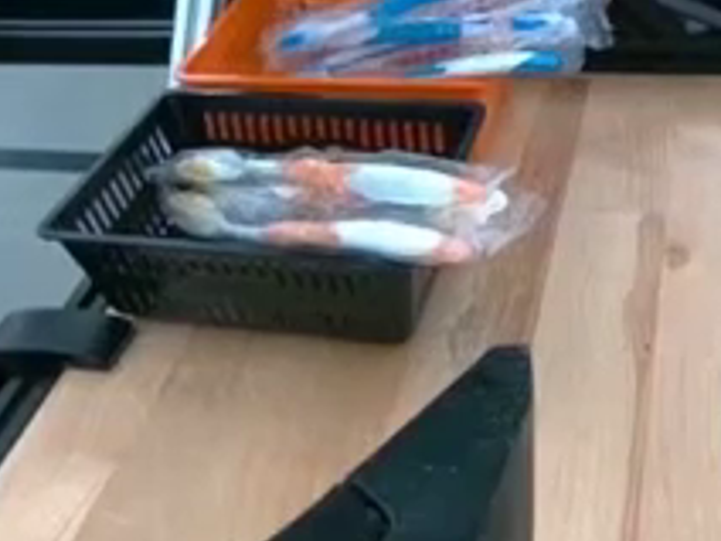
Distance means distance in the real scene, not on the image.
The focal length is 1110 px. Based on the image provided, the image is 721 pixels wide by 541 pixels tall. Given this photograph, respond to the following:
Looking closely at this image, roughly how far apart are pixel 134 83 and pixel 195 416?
2.179 metres

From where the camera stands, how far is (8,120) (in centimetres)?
244.3

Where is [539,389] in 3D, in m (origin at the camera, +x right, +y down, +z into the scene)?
(0.068, 0.044, 0.406)

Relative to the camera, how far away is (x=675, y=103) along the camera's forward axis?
547 mm

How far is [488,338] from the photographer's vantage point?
0.434 meters

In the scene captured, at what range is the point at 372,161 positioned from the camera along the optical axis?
0.408 m

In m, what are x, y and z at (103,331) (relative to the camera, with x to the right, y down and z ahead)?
(-0.101, 0.024, 0.464)

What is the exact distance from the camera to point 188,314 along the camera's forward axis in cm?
46.2

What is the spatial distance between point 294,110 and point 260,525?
19.7 centimetres

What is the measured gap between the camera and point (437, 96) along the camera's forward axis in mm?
477

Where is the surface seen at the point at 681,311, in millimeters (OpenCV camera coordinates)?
(129, 16, 426)

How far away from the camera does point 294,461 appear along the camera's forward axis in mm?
401

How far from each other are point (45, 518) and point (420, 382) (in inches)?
5.43

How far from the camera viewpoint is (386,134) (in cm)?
49.1

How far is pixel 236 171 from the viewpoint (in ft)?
1.555
